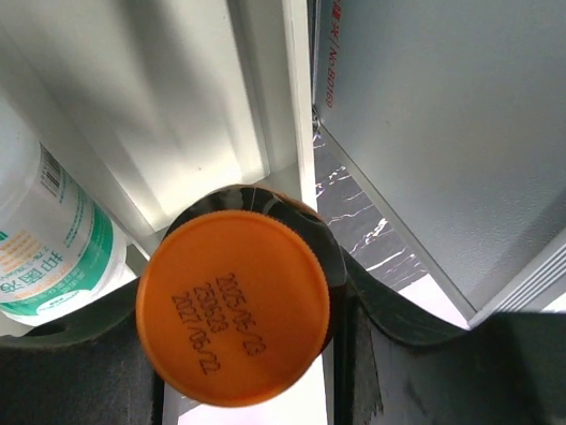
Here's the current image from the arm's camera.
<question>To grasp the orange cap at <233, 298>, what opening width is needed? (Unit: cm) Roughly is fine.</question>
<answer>~3 centimetres</answer>
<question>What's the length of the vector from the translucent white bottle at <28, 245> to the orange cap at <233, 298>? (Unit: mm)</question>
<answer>~70 millimetres</answer>
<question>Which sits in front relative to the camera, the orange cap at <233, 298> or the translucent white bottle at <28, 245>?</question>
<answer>the orange cap</answer>
